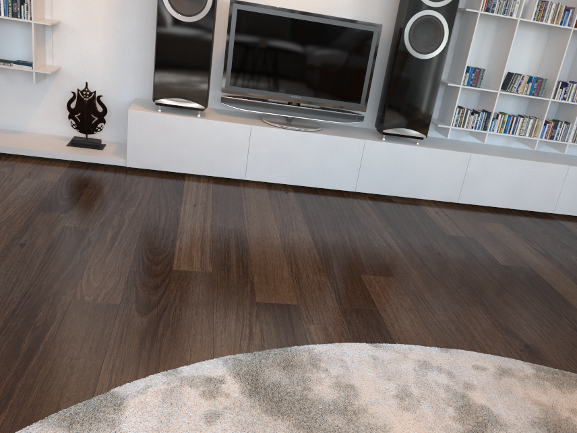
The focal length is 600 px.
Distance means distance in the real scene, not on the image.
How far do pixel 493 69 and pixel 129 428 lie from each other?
3045mm

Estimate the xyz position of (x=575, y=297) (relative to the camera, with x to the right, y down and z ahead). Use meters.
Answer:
(1.24, 0.35, 2.52)

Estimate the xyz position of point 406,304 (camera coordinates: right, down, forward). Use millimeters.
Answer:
(448, 333, 2226)

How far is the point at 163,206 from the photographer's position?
112 inches

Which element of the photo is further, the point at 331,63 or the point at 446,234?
the point at 331,63

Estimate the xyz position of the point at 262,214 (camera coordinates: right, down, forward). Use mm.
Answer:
(-126, -7, 2933)

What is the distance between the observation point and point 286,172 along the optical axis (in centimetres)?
338

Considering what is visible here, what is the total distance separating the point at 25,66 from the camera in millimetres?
3180

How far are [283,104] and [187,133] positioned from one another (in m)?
0.57

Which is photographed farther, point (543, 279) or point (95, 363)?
point (543, 279)

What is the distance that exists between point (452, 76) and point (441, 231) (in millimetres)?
1047

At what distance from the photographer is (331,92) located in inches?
135

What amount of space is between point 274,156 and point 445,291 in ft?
4.43

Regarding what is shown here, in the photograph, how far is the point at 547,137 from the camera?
364 cm

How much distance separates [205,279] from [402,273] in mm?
848

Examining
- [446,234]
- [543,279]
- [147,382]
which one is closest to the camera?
[147,382]

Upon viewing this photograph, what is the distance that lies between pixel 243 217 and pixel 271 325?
100cm

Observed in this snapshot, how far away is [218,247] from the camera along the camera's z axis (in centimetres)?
248

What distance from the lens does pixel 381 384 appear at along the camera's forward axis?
169 cm

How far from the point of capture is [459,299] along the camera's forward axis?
2.33m

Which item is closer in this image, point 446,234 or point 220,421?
point 220,421

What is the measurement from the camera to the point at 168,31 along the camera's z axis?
10.1 feet

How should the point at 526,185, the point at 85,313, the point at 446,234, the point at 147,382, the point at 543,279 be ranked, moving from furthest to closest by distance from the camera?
the point at 526,185
the point at 446,234
the point at 543,279
the point at 85,313
the point at 147,382
